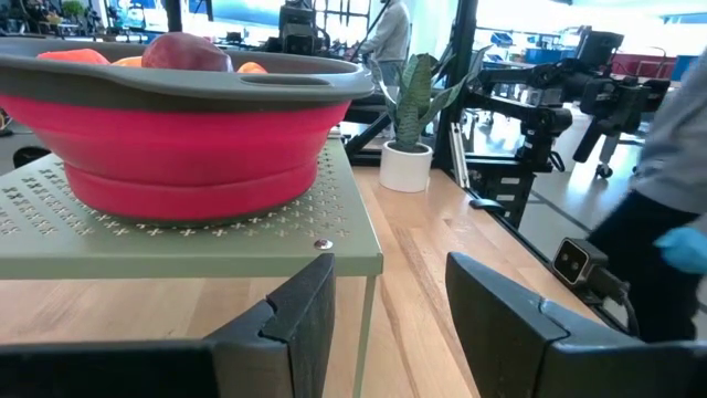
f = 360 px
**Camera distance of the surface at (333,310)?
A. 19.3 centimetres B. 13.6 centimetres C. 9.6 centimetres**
C.

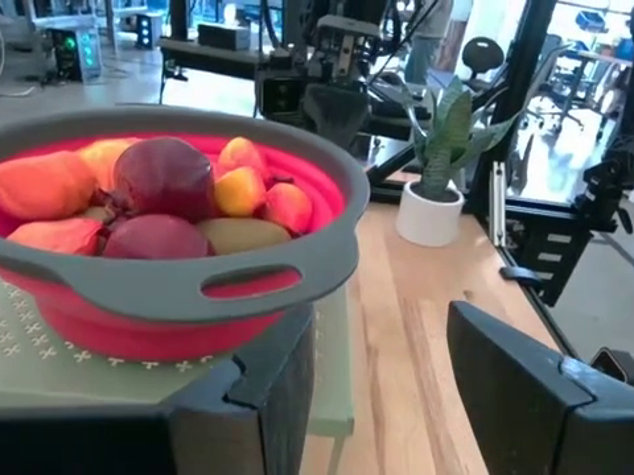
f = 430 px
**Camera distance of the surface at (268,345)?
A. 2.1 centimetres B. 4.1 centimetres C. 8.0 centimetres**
C.

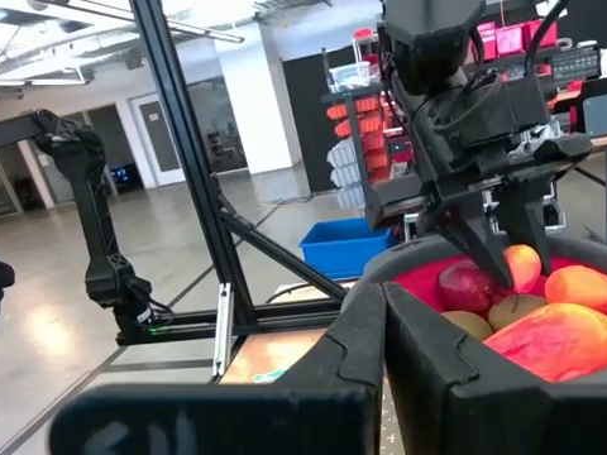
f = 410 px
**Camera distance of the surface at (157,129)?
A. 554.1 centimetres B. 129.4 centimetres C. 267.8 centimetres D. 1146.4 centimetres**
A.

